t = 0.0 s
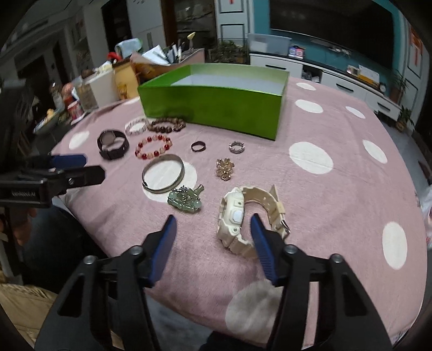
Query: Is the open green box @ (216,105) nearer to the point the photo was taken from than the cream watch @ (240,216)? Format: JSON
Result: {"answer": false}
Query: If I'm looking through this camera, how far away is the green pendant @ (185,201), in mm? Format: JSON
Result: {"answer_mm": 171}
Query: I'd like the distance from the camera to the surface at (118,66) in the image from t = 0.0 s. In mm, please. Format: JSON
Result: {"answer_mm": 357}
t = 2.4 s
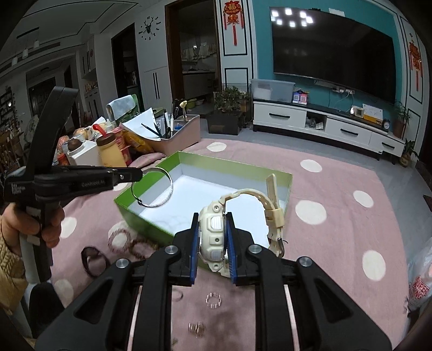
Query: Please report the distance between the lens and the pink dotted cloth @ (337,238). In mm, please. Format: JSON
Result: {"answer_mm": 237}
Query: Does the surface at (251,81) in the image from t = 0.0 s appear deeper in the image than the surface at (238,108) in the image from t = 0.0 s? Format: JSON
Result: {"answer": true}
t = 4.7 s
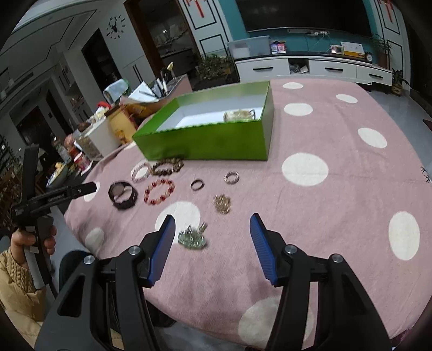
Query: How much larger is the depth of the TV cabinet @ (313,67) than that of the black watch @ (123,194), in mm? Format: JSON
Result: {"answer_mm": 967}
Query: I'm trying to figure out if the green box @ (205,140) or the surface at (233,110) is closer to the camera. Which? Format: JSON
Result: {"answer": "green box @ (205,140)"}
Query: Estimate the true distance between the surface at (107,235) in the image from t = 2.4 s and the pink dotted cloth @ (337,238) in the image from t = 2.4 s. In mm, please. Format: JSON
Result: {"answer_mm": 465}
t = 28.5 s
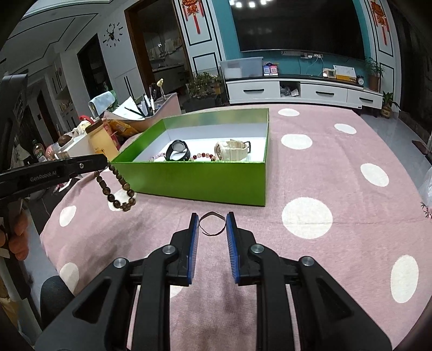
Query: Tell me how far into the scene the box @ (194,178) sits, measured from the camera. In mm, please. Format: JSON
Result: {"answer_mm": 223}
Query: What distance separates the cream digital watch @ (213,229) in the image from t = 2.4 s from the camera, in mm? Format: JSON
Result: {"answer_mm": 97}
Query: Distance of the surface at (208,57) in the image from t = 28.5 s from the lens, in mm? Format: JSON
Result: {"answer_mm": 1782}
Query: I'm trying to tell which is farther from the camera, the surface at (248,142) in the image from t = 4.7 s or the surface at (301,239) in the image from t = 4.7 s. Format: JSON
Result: {"answer": "surface at (248,142) in the image from t = 4.7 s"}
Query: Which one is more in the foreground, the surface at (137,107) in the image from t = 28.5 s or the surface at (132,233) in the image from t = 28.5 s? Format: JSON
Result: {"answer": "surface at (132,233) in the image from t = 28.5 s"}
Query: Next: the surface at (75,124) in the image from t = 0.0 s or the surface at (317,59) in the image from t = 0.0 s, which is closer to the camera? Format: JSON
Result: {"answer": "surface at (75,124) in the image from t = 0.0 s"}
